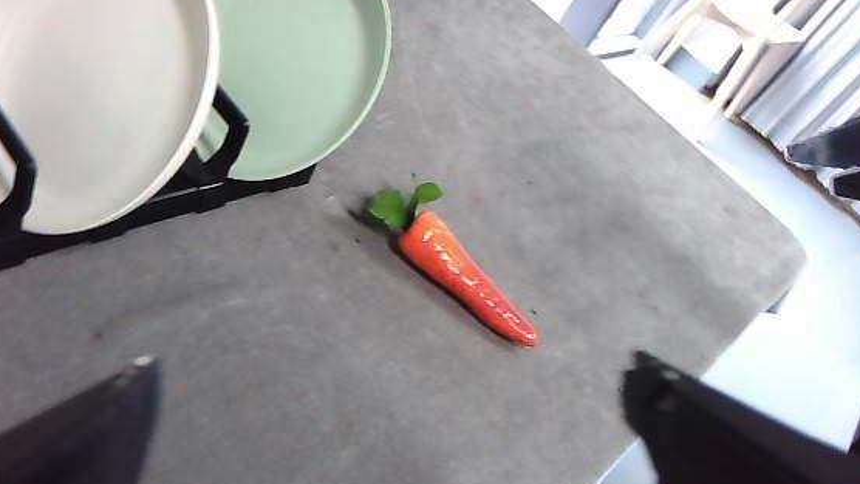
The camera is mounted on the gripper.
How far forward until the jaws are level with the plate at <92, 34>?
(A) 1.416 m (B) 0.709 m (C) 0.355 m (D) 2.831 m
(C) 0.355 m
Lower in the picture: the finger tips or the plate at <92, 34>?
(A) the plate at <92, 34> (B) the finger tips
(B) the finger tips
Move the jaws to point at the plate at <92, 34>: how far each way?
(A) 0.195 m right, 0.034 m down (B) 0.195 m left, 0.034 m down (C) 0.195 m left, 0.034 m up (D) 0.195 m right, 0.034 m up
(C) 0.195 m left, 0.034 m up
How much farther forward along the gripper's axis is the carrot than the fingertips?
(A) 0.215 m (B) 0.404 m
(B) 0.404 m
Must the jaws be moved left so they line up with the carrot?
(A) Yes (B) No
(B) No
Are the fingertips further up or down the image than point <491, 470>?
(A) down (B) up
(B) up
